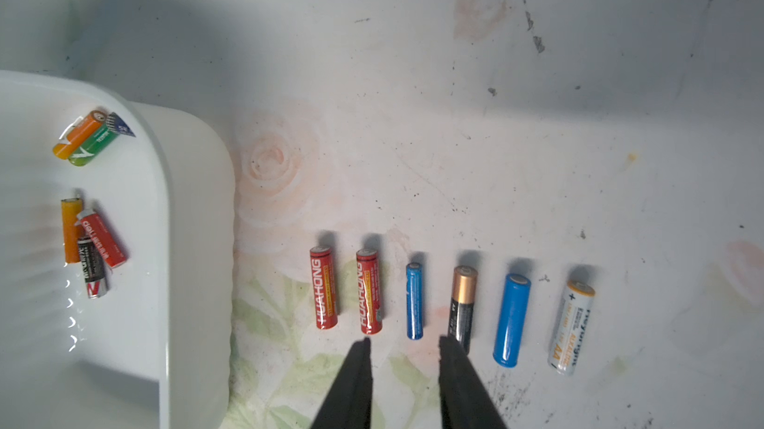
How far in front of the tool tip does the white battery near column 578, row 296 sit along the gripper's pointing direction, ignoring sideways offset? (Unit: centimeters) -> about 6.1 cm
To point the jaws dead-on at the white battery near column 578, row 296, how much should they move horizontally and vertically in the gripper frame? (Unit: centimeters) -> right: 9.8 cm, down: 4.4 cm
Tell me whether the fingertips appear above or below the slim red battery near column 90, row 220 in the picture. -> below
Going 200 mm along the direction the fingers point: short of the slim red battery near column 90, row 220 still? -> no
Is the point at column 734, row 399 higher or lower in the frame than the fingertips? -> lower
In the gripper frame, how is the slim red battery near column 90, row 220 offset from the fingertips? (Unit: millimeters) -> left: 216 mm, down: 40 mm, forward: 119 mm
